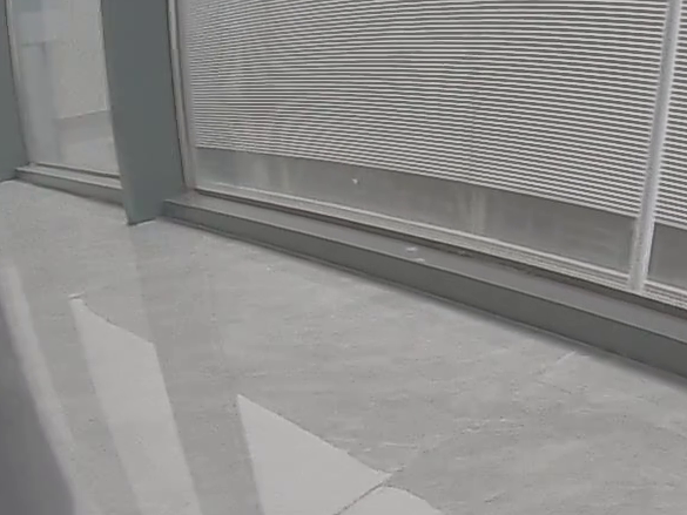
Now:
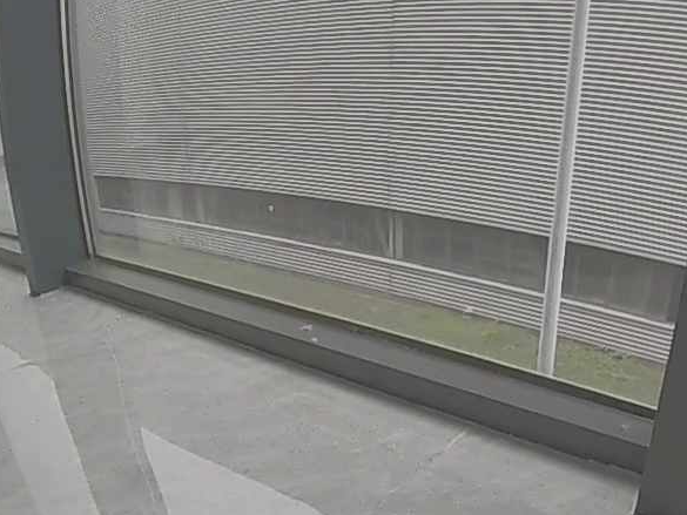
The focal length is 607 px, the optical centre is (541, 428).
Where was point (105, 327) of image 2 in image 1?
[201, 252]
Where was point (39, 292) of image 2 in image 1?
[136, 222]
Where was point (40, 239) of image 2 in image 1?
[140, 176]
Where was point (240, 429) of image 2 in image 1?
[340, 339]
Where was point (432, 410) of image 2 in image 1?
[538, 331]
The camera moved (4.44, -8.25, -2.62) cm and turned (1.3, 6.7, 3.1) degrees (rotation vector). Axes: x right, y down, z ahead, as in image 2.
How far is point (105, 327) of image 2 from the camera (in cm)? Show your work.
In image 1: (201, 252)
Lens distortion: too large to triangulate
Depth ≈ 97.6 cm
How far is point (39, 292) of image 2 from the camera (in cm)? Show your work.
In image 1: (136, 222)
Lens distortion: too large to triangulate
Depth ≈ 110.0 cm
